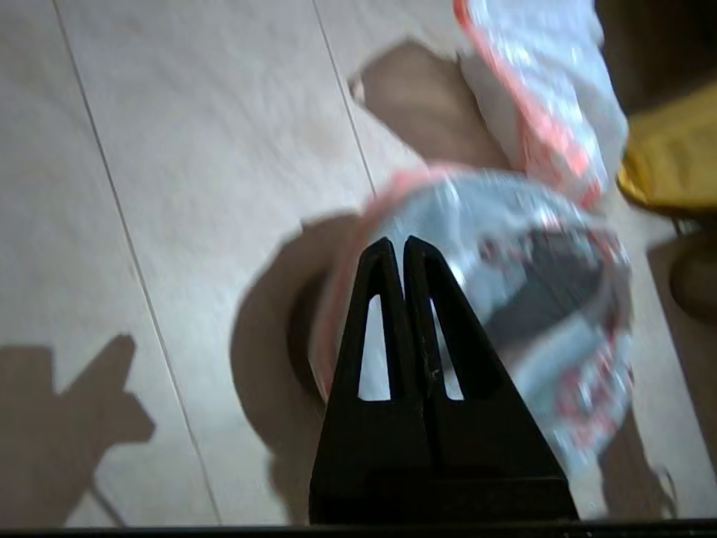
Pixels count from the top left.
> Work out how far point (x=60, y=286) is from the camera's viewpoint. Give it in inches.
18.9 in.
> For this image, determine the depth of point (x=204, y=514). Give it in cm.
50.6 cm.
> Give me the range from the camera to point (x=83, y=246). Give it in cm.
49.3 cm.
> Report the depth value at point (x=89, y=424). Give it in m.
0.475 m.
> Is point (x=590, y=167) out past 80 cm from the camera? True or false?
False.
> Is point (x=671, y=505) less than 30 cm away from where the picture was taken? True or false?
False.
